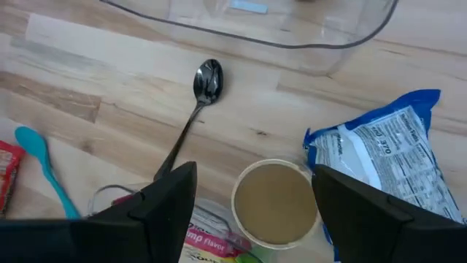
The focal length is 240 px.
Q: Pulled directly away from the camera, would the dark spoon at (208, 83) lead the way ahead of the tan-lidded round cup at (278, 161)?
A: Yes
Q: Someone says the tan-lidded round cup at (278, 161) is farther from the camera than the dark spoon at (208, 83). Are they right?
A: No
